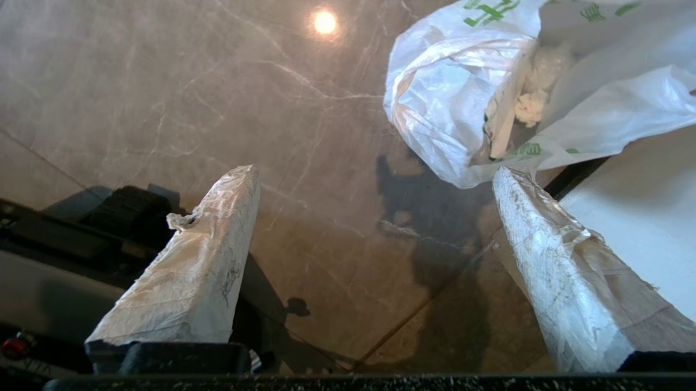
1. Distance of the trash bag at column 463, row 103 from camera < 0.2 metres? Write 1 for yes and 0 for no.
0
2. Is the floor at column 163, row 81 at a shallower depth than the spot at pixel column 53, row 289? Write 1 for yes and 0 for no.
0
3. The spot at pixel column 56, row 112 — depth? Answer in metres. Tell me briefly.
The camera sees the spot at pixel column 56, row 112 at a depth of 0.574 metres.
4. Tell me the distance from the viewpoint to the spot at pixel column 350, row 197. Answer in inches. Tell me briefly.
The z-distance from the camera to the spot at pixel column 350, row 197 is 23.6 inches.
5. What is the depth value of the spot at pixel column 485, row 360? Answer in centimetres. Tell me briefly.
The distance between the lens and the spot at pixel column 485, row 360 is 69.5 centimetres.
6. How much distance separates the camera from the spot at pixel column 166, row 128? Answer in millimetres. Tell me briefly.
The spot at pixel column 166, row 128 lies at roughly 574 millimetres from the camera.
